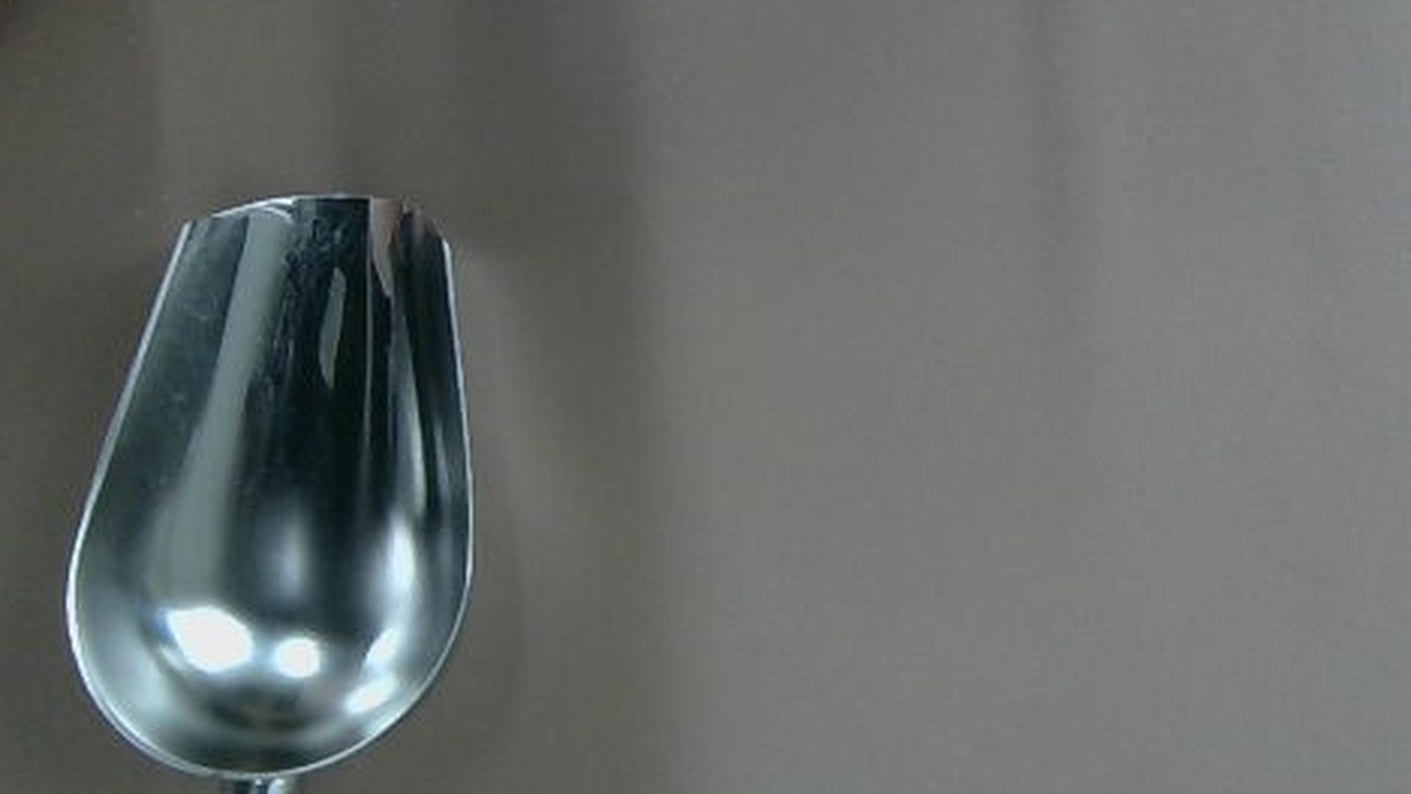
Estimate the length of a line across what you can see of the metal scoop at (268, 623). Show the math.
True size: about 9.1 cm
Edge pixels: (69, 565), (436, 673)
Size in the image = sqrt((436 - 69)^2 + (673 - 565)^2) = 383 px
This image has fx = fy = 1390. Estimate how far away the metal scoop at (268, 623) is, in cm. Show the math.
Depth = focal length * true size / size in the image = 1390 * 9.1 / 383 = 33.0 cm
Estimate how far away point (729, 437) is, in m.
0.37
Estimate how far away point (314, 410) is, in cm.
34.8
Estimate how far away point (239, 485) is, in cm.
34.1
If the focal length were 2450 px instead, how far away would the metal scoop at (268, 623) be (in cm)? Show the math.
Depth = focal length * true size / size in the image = 2450 * 9.1 / 383 = 58.2 cm
